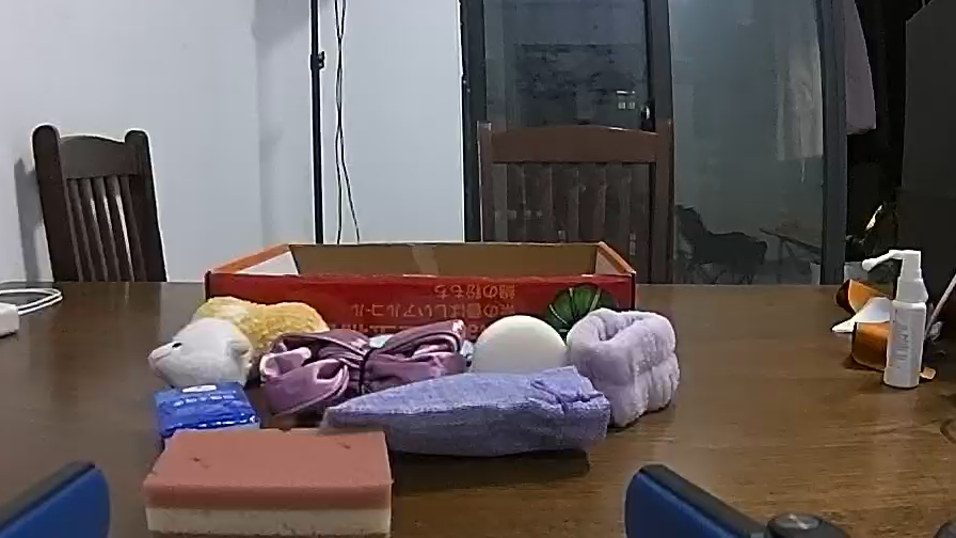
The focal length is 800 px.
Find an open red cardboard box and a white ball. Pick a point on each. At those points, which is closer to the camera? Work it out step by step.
Open red cardboard box: at (423, 288), depth ≈ 58.5 cm
White ball: at (519, 344), depth ≈ 46.5 cm
Comparison: 46.5 < 58.5
Answer: white ball
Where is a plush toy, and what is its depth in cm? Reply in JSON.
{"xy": [220, 347], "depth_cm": 50.3}
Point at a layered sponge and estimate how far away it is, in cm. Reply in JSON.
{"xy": [268, 491], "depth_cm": 30.5}
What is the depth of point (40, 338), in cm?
72.9
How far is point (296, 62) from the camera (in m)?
2.293
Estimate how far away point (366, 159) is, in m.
2.310
